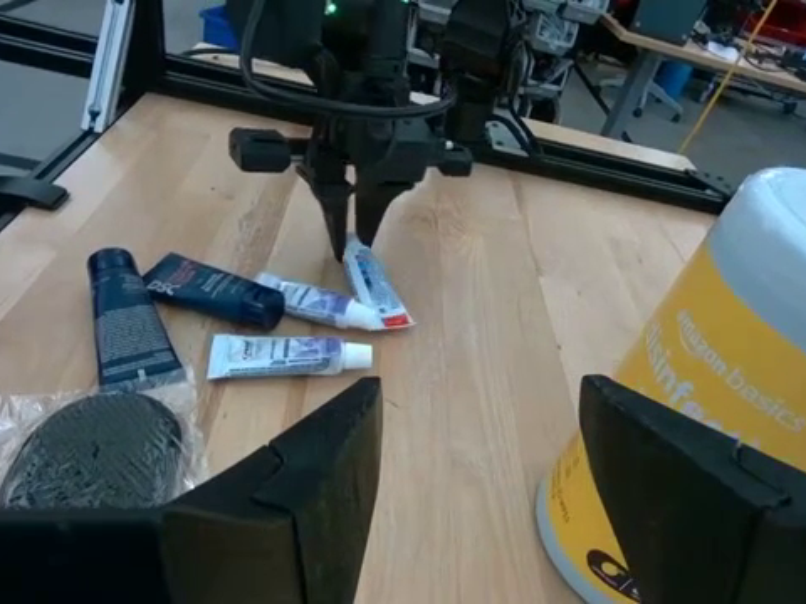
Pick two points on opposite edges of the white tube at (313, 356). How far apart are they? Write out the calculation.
True size: about 10.0 cm
Endpoints: (210, 356), (371, 356)
Size in the image = 371 - 210 = 161 px
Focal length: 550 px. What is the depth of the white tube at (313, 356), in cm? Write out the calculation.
Depth = focal length * true size / size in the image = 550 * 10.0 / 161 = 34.2 cm
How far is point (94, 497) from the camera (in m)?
0.255
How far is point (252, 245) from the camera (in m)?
0.438
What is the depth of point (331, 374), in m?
0.357
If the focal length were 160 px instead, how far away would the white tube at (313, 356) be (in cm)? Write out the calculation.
Depth = focal length * true size / size in the image = 160 * 10.0 / 161 = 9.9 cm
